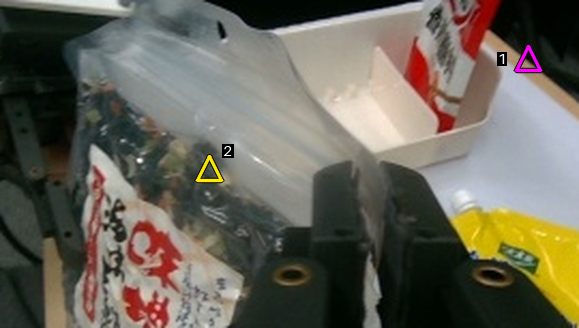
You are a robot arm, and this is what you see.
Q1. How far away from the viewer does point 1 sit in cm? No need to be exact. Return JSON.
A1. {"result_cm": 150}

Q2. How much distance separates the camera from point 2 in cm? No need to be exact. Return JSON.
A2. {"result_cm": 11}

